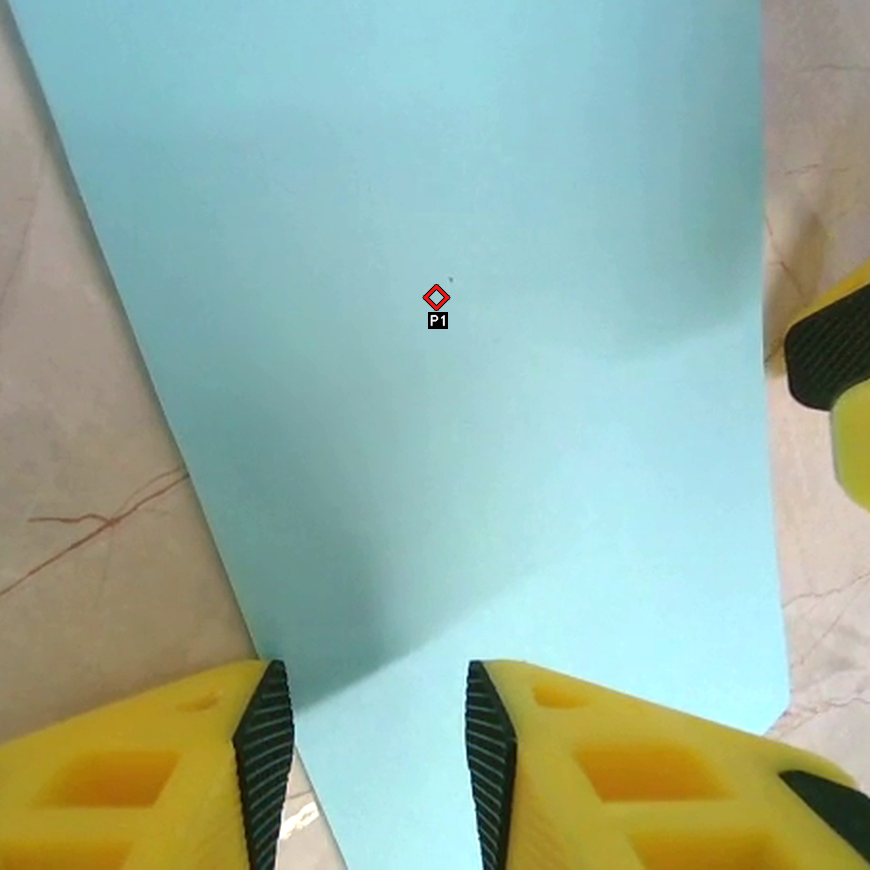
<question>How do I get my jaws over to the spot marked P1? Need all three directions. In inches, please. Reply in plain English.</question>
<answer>Expressed in the hand's own frame, the displacement to the spot marked P1 is 0.3 in to the right, 1.7 in up and 0.9 in forward.</answer>
